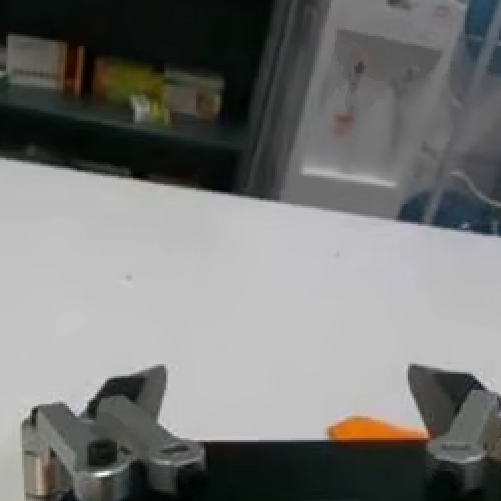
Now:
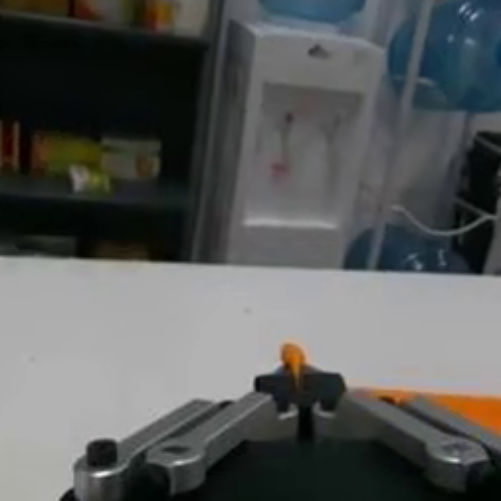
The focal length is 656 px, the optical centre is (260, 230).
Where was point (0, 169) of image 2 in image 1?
[63, 91]
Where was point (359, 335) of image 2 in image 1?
[446, 292]
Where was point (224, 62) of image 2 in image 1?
[299, 4]
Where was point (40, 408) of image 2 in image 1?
[127, 327]
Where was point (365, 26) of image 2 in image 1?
out of view
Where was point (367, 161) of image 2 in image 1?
[430, 122]
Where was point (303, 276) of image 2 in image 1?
[387, 226]
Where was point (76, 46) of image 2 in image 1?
out of view
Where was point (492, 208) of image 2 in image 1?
out of view
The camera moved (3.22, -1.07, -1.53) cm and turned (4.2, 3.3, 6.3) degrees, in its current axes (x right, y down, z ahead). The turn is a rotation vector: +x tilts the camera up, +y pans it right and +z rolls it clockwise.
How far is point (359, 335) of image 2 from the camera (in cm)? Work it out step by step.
Match in image 1: (446, 292)
Lens distortion: small
With the camera's turn undone = (446, 292) rotated by (-4.2, -3.3, -6.3) degrees = (415, 321)
Parallax in x = 415 - 359 = 56 px
Pixels from centre = 415 - 260 = 155 px
Depth = (focal length · move right - pixels from centre · move ahead) / parallax = (656 · 3.22 - 155 · (-1.53)) / 56 = (2112.32 - (-237.15)) / 56 = 2349.47 / 56 = 42.0 cm
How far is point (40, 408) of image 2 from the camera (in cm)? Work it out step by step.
Match in image 1: (127, 327)
Lens distortion: small
With the camera's turn undone = (127, 327) rotated by (-4.2, -3.3, -6.3) degrees = (99, 395)
Parallax in x = 99 - 40 = 59 px
Pixels from centre = 99 - 260 = -161 px
Depth = (focal length · move right - pixels from centre · move ahead) / parallax = (656 · 3.22 - (-161) · (-1.53)) / 59 = (2112.32 - 246.33) / 59 = 1865.99 / 59 = 31.6 cm
